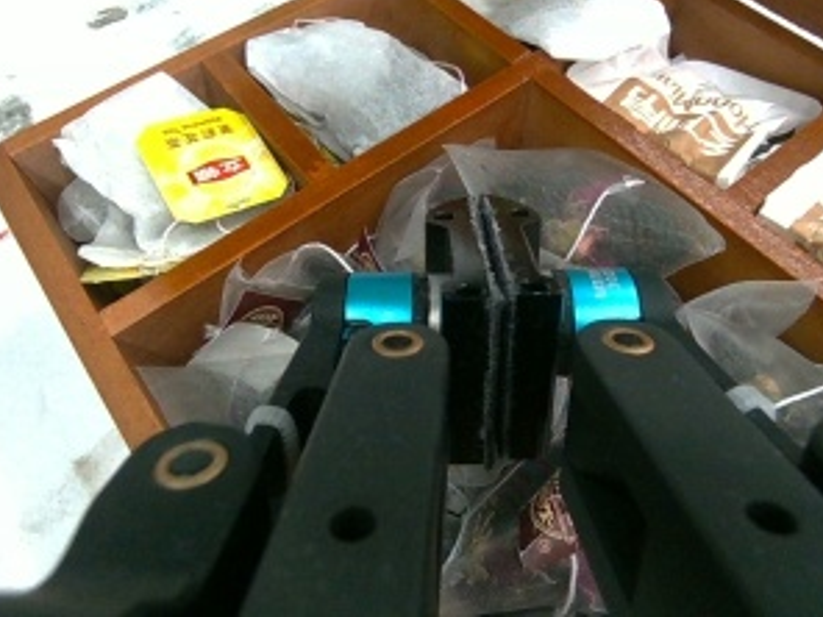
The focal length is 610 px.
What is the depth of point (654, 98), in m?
0.17
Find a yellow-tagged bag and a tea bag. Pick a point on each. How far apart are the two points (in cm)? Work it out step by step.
Yellow-tagged bag: at (218, 173), depth ≈ 14.5 cm
Tea bag: at (357, 84), depth ≈ 15.9 cm
Difference across the image ≈ 4.1 cm
Depth difference = 15.9 − 14.5 = 1.4 cm
Straight-line distance = √(difference across the image² + depth difference²) = √(4.1² + 1.4²) = 4.3 cm
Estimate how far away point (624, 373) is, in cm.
7.0
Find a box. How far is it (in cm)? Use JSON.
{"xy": [524, 109], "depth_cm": 16.1}
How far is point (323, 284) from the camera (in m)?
0.10
